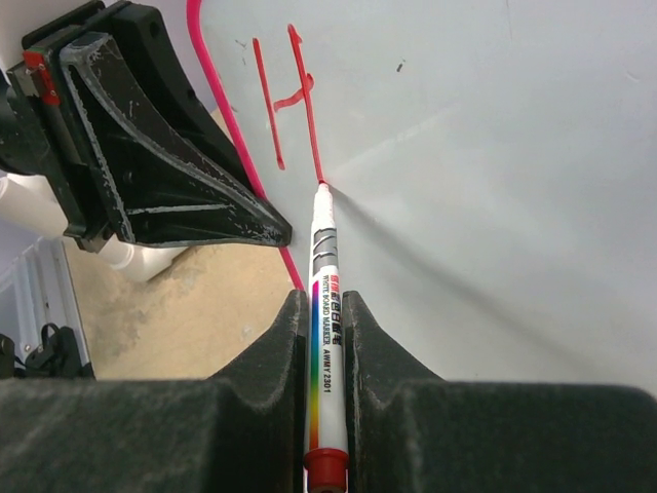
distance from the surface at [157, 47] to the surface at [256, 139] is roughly 6.0 cm
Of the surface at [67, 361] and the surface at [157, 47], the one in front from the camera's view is the surface at [157, 47].
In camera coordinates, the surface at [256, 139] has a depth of 20.6 cm.
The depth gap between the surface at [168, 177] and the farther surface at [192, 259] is 30.6 cm.
